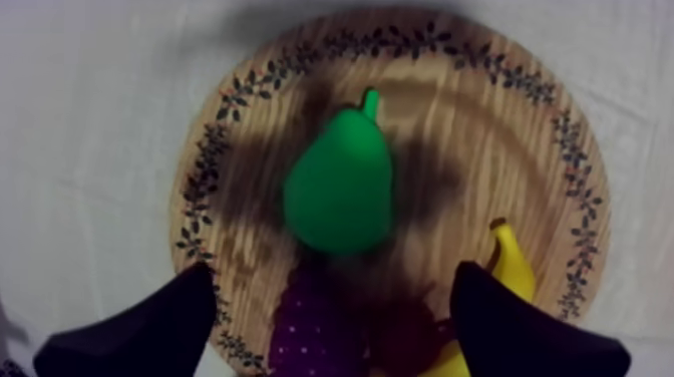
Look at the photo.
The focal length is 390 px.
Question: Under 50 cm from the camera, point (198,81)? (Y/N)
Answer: Y

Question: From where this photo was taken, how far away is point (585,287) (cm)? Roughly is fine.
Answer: 24 cm

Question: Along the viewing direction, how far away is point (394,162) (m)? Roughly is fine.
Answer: 0.24 m

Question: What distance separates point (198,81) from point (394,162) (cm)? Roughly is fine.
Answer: 14 cm

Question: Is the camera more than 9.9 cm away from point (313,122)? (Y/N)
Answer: Y

